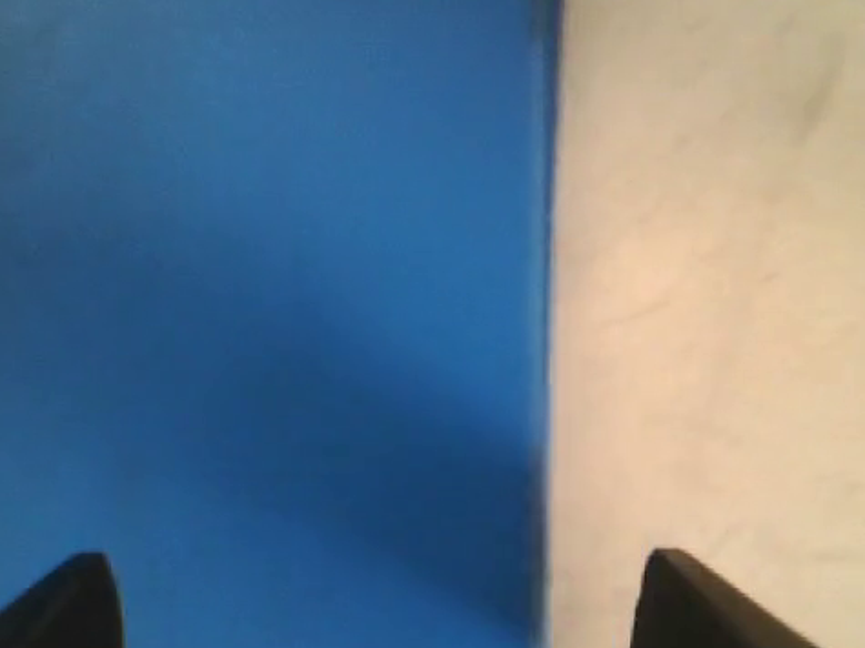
- What's the move from fingertips to the binder located at (x=161, y=341), per gripper axis, in centimeters?
- Head 4.1 centimetres left, 1.7 centimetres up and 6.6 centimetres forward.
